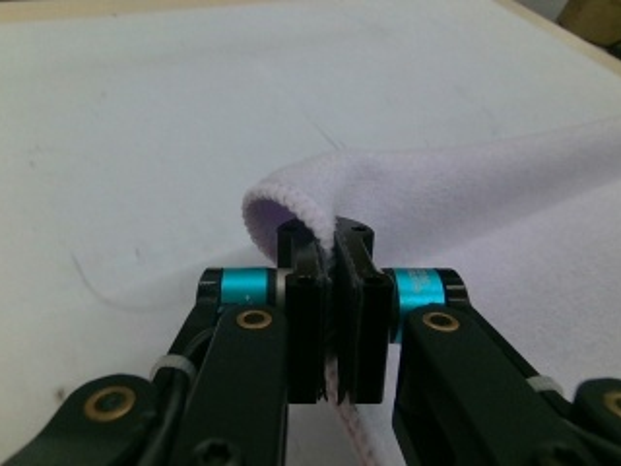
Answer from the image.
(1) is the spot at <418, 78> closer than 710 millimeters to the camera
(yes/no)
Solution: Yes
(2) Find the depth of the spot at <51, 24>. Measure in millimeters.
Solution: Approx. 259 millimeters
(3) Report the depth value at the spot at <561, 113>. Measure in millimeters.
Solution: Approx. 331 millimeters
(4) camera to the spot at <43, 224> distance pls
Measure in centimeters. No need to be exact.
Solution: Approx. 16 centimeters
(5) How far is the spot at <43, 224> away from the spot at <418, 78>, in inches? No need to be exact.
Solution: Approx. 10 inches
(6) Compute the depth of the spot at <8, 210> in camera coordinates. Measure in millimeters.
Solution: Approx. 165 millimeters
